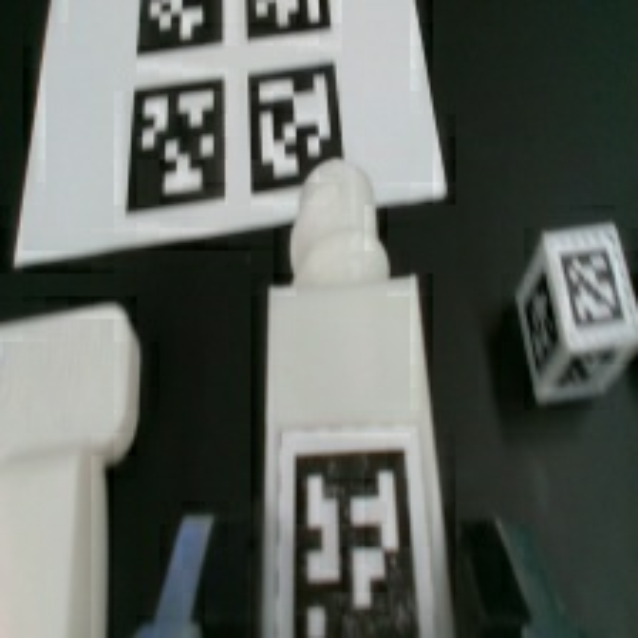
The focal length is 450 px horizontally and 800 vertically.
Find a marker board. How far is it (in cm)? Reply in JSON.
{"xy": [229, 115], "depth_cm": 23.7}
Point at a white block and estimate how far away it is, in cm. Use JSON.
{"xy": [64, 457], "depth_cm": 17.1}
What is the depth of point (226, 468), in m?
0.19
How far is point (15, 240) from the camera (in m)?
0.22
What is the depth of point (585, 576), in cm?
17.8
